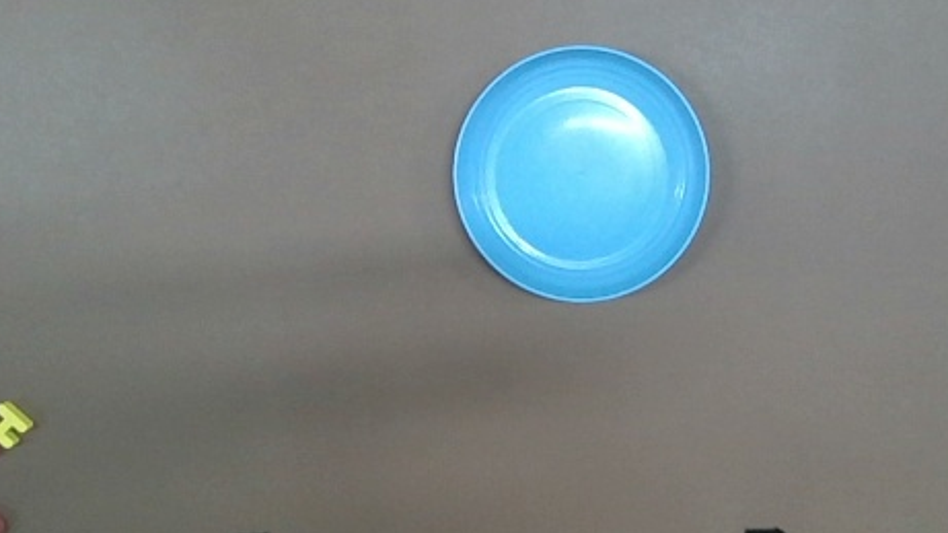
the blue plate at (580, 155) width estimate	7.7 inches
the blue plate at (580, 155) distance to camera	24.7 inches
